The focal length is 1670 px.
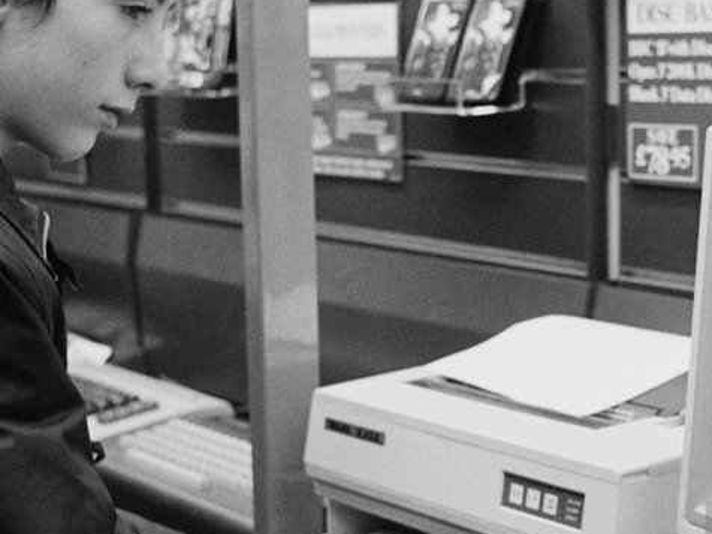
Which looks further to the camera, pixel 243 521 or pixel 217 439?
pixel 217 439

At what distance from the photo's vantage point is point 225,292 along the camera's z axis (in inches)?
133

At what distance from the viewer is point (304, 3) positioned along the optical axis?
204 cm

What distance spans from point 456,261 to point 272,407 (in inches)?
30.2

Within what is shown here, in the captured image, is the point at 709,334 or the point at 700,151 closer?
the point at 709,334

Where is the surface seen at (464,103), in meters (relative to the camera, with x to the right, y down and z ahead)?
(0.17, -0.25, 2.62)

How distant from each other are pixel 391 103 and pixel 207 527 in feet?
2.88

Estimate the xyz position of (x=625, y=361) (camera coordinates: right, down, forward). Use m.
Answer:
(0.31, 0.11, 1.91)

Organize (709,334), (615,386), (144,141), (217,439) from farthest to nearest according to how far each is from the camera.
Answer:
1. (144,141)
2. (217,439)
3. (615,386)
4. (709,334)

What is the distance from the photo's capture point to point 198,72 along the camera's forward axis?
329 centimetres

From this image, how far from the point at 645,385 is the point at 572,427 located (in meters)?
0.12

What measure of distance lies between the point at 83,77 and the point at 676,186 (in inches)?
45.4

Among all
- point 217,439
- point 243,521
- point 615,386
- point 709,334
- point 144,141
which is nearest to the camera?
point 709,334

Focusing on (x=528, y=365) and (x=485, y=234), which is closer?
(x=528, y=365)

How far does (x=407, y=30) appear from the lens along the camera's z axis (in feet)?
9.46

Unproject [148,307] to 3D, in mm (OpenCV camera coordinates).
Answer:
(-441, 88, 3635)

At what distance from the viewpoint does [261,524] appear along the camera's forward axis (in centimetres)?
213

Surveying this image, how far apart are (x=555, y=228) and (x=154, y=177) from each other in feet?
4.27

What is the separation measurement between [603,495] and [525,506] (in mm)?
117

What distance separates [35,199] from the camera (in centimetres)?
413

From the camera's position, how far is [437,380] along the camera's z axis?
201 centimetres

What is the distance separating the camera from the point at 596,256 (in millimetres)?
2527

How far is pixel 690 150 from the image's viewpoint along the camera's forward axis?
2.38 metres
